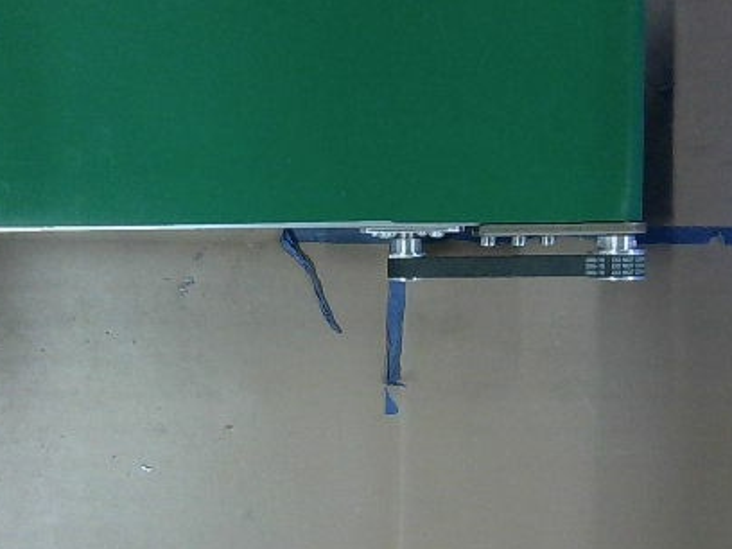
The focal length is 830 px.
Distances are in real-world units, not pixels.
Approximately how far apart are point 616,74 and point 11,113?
283mm

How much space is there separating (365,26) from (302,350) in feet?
0.58

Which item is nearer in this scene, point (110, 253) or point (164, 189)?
point (164, 189)

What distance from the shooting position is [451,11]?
0.39 meters

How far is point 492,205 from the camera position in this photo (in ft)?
1.29

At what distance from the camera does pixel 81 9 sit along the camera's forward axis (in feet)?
1.28

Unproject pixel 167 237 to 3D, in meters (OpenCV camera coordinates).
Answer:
(-0.110, -0.020, 0.462)

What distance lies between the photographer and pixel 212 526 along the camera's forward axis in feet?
1.53

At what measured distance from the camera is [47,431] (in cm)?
46.4

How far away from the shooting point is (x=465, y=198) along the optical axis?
0.39 m

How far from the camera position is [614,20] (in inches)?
15.53

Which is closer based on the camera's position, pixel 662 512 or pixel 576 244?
pixel 576 244

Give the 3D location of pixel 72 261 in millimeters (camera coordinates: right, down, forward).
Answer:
(-163, -7, 461)

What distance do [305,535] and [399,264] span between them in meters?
0.17

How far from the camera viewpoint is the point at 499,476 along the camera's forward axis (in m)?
0.47

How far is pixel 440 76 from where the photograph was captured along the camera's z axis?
394mm

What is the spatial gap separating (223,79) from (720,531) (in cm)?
36.9

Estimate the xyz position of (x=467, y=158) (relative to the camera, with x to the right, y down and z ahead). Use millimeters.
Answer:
(48, -54, 394)

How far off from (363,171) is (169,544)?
9.59 inches

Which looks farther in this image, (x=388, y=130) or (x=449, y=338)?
(x=449, y=338)

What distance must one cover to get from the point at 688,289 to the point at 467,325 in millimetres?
125
